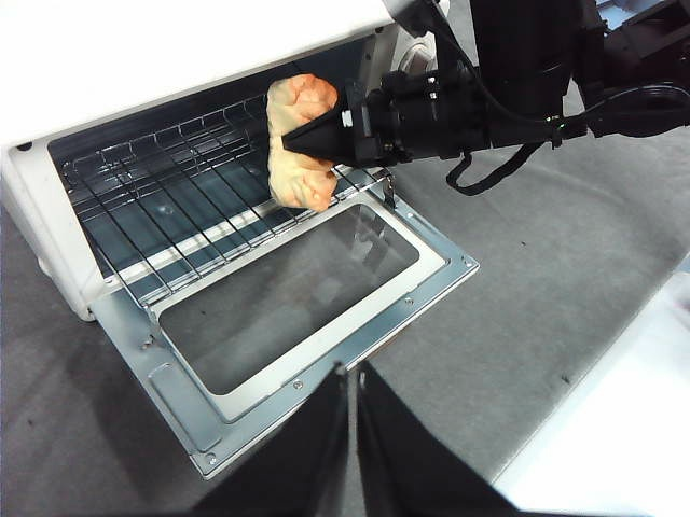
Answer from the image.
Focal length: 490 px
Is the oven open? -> Yes, its door is folded down.
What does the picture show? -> A black robot gripper holds a bread-like item at the wire rack of an open white toaster oven on a dark grey surface.
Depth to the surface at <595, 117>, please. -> 301 millimeters
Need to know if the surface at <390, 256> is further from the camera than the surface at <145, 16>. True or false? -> true
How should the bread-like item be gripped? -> Hold it gently around its narrow middle so it doesn't get squashed.
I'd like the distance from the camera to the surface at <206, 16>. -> 332 millimeters
